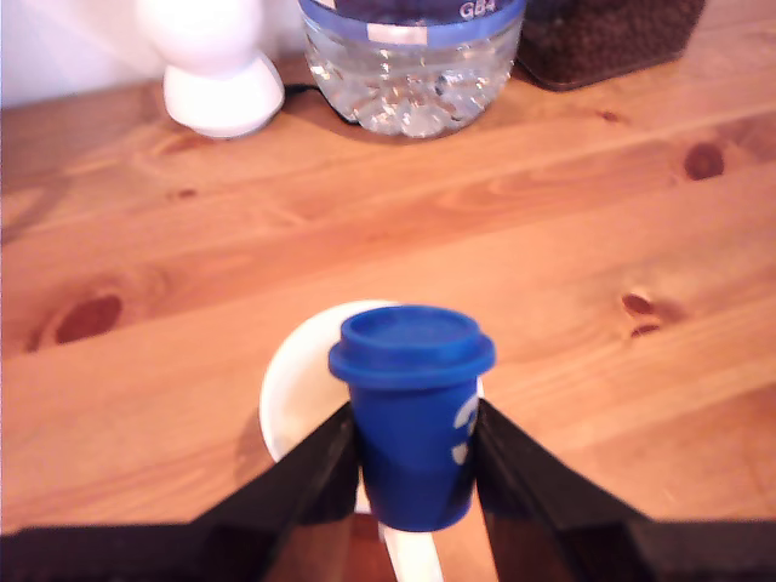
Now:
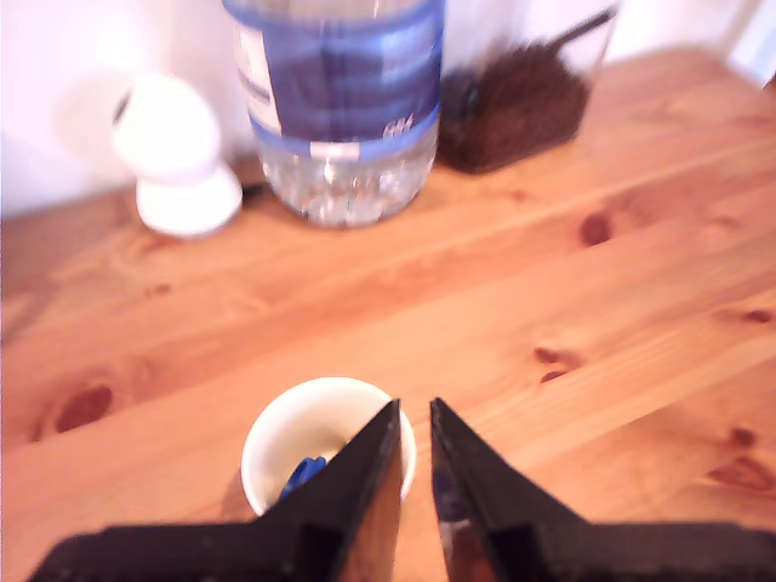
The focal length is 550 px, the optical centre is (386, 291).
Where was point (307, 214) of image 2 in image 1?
[358, 120]
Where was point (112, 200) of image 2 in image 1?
[138, 93]
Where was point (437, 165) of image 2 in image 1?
[513, 74]
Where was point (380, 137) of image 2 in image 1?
[453, 22]
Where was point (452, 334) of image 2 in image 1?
[523, 270]
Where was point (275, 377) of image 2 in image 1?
[309, 303]
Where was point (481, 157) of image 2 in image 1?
[567, 69]
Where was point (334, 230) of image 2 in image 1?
[387, 143]
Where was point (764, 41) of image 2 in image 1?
out of view
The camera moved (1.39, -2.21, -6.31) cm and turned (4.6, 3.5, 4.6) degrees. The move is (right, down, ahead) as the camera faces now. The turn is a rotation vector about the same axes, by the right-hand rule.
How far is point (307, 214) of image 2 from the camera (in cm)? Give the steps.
Match in image 1: (358, 120)
Lens distortion: small
Corrected for the turn = (358, 120) rotated by (-4.6, -3.5, -4.6) degrees = (313, 171)
Shift in y = 171 − 214 = -43 px
Pixels from centre = 171 − 291 = -120 px
Depth = (focal length × move down − pixels from centre × move ahead) / shift = (550 × (-2.21) − (-120) × (-6.31)) / (-43) = (-1215.5 − 757.2) / (-43) = -1972.7 / (-43) = 45.9 cm
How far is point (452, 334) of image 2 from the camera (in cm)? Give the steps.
Match in image 1: (523, 270)
Lens distortion: small
Corrected for the turn = (523, 270) rotated by (-4.6, -3.5, -4.6) degrees = (487, 305)
Shift in x = 487 − 452 = 35 px
Pixels from centre = 487 − 386 = 101 px
Depth = (focal length × move right − pixels from centre × move ahead) / shift = (550 × 1.39 − 101 × (-6.31)) / 35 = (764.5 − (-637.31)) / 35 = 1401.81 / 35 = 40.1 cm
